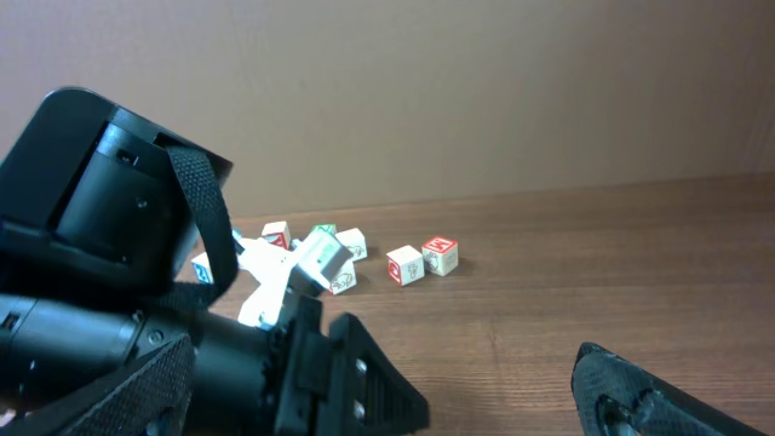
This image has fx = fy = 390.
the pale whitish wooden letter cube near [405, 258] physical width: 1.6 inches
